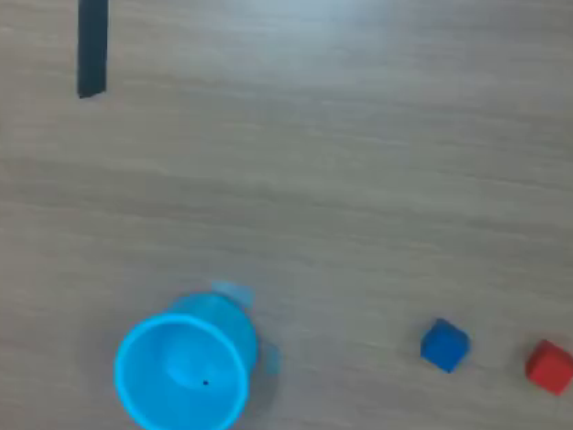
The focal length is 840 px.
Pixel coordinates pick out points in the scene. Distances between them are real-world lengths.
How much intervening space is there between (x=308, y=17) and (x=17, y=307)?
339mm

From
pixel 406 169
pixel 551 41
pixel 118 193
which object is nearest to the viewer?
pixel 551 41

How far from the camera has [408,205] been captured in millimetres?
619

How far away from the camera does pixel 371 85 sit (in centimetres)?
60.3

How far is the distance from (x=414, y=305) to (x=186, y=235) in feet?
0.604

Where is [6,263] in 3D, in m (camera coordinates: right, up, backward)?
(-0.230, -0.039, -0.691)

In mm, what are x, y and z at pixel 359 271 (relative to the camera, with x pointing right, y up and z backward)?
(55, -43, -638)

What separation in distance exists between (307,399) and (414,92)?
25.6 centimetres

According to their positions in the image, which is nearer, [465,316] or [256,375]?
[465,316]

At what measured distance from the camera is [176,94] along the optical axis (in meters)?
0.631

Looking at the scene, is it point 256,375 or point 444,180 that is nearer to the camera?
point 444,180

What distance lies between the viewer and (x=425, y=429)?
2.162 ft

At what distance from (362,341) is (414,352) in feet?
0.132

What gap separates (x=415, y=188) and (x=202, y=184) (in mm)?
162

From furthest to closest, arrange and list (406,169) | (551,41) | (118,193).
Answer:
(118,193), (406,169), (551,41)

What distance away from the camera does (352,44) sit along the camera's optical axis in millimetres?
599

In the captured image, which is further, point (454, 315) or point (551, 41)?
point (454, 315)

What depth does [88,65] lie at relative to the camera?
638mm

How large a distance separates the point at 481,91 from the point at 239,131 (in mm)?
178

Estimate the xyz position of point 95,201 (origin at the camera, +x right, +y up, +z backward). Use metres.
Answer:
(-0.151, 0.011, -0.664)

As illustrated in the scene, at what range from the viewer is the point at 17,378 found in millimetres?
715

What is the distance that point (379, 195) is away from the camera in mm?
621

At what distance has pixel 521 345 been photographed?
2.064ft
